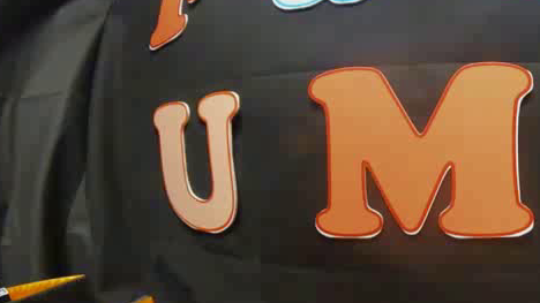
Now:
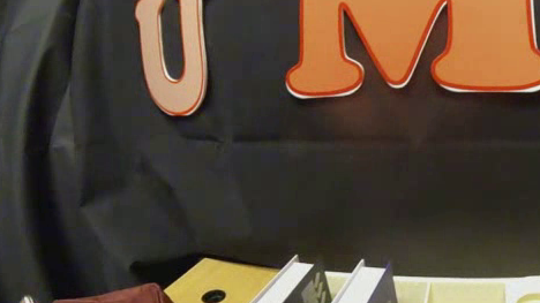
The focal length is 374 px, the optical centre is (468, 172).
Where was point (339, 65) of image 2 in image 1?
[362, 213]
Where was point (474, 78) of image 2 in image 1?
[472, 228]
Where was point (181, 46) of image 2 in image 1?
[209, 170]
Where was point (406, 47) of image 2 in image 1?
[418, 203]
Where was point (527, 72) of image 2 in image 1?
[514, 221]
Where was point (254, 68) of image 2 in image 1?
[282, 202]
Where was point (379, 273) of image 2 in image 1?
out of view
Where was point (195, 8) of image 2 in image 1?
[225, 140]
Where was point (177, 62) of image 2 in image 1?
[203, 183]
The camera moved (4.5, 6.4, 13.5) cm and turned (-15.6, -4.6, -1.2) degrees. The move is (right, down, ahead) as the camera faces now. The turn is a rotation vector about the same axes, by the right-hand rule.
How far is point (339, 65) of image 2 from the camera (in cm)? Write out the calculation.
In image 1: (362, 213)
Lens distortion: too large to triangulate
Estimated depth ≈ 44.2 cm
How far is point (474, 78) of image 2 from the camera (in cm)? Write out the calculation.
In image 1: (472, 228)
Lens distortion: too large to triangulate
Estimated depth ≈ 43.7 cm
